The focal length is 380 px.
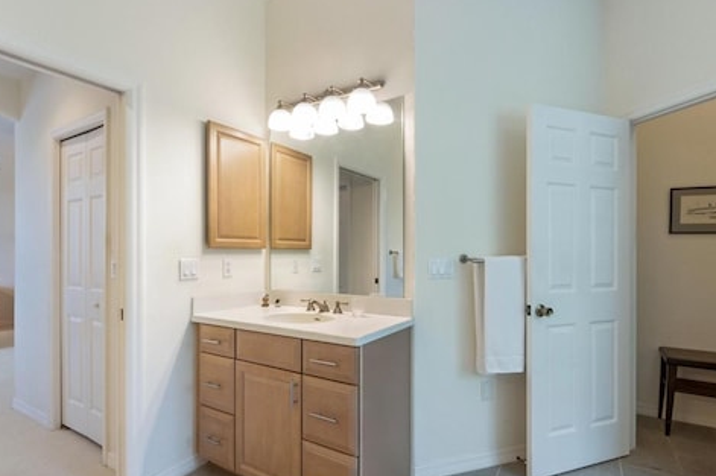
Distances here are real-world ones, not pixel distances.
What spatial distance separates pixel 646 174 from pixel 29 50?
3.73 m

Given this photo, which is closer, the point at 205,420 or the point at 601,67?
the point at 205,420

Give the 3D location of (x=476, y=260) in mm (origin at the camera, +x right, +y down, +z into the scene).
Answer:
(665, 135, 2076)

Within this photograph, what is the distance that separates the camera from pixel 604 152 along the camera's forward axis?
7.19 feet

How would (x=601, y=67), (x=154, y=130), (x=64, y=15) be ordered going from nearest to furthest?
1. (x=64, y=15)
2. (x=154, y=130)
3. (x=601, y=67)

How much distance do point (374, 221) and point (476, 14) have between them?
1.31 m

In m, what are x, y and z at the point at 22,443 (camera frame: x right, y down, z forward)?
(-2.14, 1.32, 2.39)

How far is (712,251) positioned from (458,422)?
2256mm

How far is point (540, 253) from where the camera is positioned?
2.03 m

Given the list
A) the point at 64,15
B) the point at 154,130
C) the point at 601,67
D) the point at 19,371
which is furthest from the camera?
the point at 19,371

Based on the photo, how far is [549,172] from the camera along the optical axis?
6.77ft

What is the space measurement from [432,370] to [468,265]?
0.62m

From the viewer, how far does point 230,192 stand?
2319 millimetres

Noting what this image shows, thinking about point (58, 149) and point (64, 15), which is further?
point (58, 149)

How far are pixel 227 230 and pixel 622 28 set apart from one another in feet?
8.89

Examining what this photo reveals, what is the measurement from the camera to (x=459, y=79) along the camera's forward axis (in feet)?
7.07

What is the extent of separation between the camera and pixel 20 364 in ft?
9.69

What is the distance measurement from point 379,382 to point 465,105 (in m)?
1.57

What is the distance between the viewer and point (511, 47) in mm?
2245

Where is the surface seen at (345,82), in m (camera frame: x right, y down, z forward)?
(-0.07, -0.94, 2.36)

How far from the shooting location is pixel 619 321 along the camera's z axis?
7.14 ft

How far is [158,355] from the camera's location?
194cm

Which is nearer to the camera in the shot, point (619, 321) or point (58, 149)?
point (619, 321)
